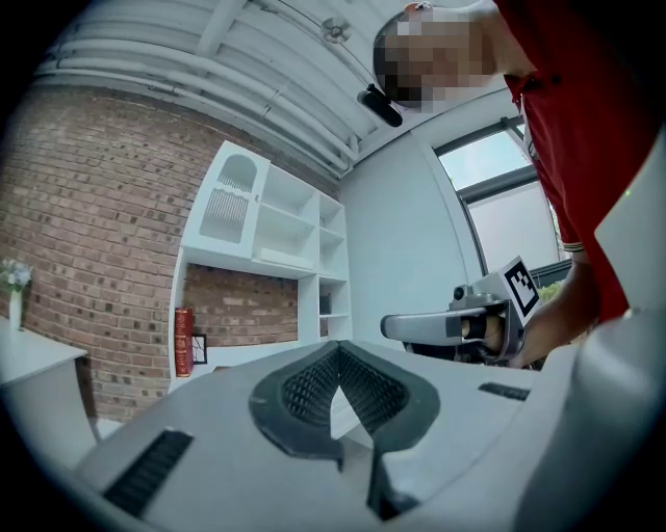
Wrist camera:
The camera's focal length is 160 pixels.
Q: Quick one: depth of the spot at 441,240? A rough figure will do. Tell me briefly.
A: The depth is 107 centimetres.
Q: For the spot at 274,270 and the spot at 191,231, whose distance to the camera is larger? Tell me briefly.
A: Probably the spot at 274,270.
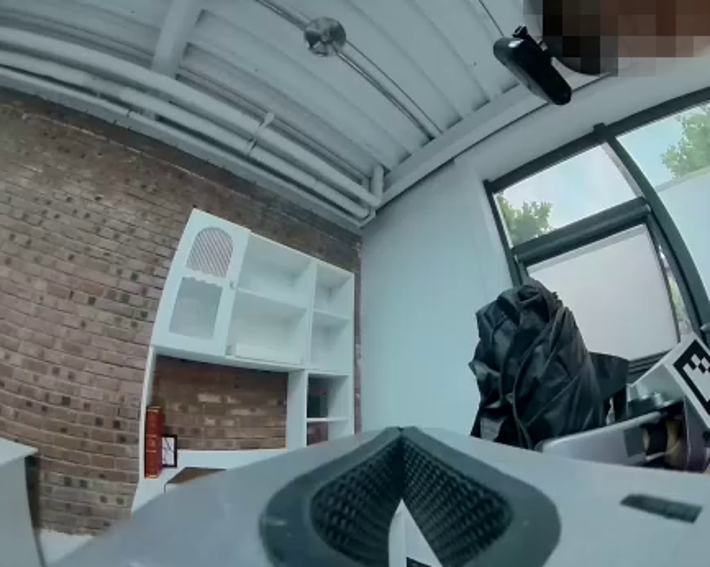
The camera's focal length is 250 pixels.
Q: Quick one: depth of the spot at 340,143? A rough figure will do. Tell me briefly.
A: The depth is 195 centimetres.
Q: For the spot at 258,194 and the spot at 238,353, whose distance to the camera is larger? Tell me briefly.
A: Probably the spot at 258,194.
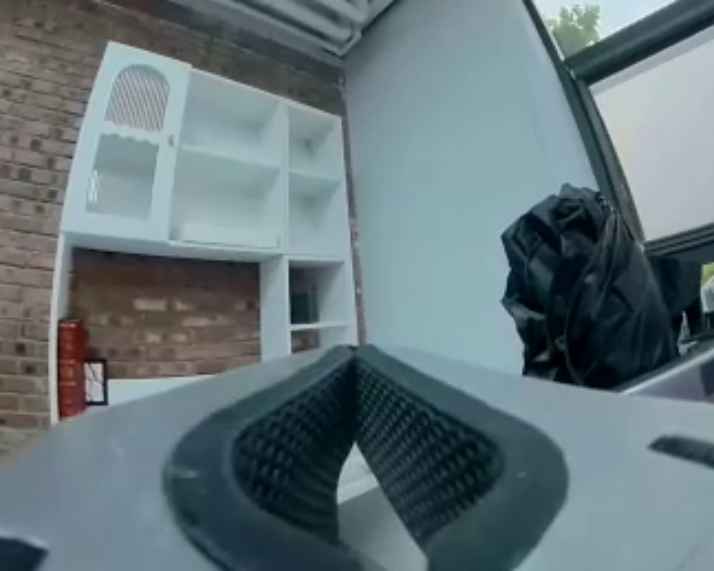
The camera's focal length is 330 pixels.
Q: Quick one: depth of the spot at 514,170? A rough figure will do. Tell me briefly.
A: The depth is 118 centimetres.
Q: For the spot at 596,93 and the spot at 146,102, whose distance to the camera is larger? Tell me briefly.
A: Probably the spot at 596,93.
